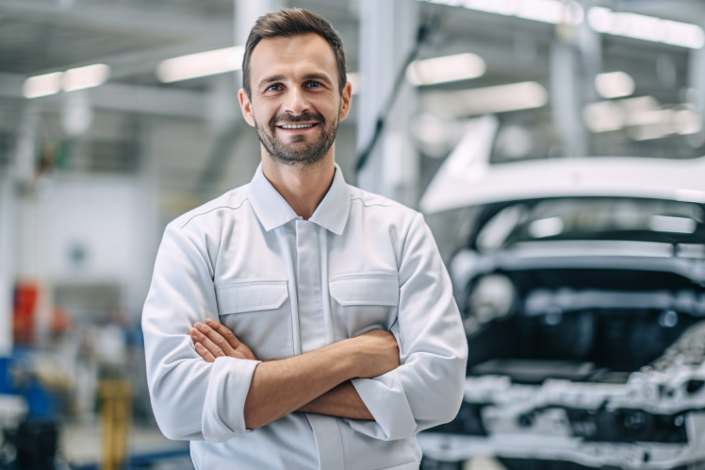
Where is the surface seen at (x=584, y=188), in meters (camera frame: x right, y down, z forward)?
(1.12, -0.22, 4.28)

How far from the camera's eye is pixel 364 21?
558cm

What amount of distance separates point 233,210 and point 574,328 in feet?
11.4

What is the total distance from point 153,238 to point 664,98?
892cm

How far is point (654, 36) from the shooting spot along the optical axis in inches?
415

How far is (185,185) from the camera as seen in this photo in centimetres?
1569

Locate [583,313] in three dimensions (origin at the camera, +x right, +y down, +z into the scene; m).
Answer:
(1.28, 0.44, 4.93)

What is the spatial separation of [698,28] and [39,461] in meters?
8.26

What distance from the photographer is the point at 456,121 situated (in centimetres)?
1536

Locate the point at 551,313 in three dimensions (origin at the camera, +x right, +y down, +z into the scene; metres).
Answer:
(1.12, 0.44, 5.01)

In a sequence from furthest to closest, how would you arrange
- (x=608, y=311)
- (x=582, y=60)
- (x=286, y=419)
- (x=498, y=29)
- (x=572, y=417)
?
(x=498, y=29) > (x=582, y=60) > (x=608, y=311) > (x=572, y=417) > (x=286, y=419)

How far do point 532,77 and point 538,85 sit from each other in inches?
45.4

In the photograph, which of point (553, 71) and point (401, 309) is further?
point (553, 71)

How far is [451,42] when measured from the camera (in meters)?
12.0

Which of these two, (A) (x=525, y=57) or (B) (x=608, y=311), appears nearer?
(B) (x=608, y=311)

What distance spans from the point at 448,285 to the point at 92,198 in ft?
50.5

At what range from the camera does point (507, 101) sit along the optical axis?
15.5 m

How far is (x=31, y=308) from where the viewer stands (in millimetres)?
11738

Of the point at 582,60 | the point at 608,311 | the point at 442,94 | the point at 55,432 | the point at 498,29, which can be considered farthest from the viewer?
the point at 442,94

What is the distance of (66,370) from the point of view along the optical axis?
30.9 feet

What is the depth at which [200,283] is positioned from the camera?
1.78m

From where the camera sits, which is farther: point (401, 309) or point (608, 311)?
point (608, 311)

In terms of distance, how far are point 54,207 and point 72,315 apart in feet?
9.68
